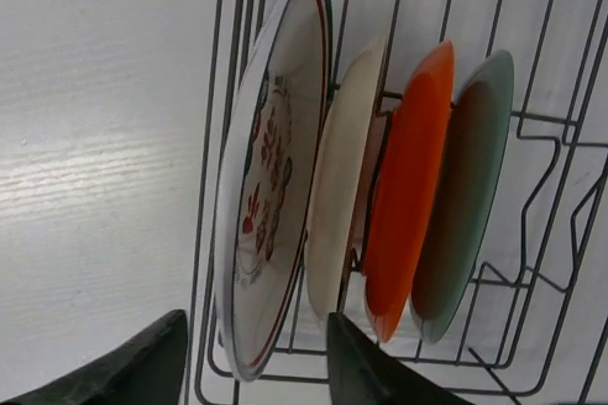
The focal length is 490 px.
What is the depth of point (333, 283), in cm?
19.6
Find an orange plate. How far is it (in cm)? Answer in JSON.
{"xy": [404, 190], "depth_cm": 18.7}
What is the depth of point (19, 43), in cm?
27.5
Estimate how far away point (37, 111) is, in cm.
28.6
